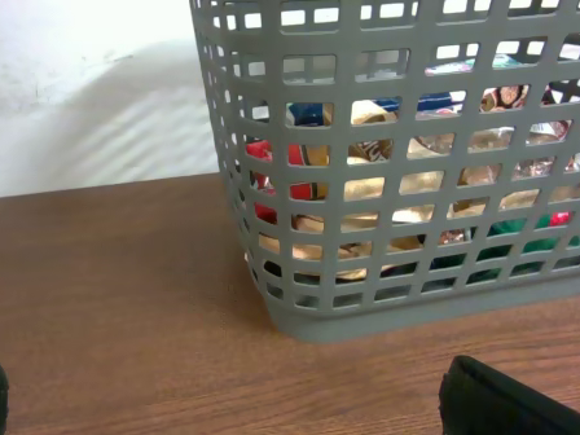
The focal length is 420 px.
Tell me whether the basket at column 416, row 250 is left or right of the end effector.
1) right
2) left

1

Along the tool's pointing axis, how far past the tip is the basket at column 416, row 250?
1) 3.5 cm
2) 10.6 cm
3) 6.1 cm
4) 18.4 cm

4

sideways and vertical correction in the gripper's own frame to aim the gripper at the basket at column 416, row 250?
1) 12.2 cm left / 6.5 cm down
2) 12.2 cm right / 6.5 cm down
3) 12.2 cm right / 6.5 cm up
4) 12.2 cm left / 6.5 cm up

2

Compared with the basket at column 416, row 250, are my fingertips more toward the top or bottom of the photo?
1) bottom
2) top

1

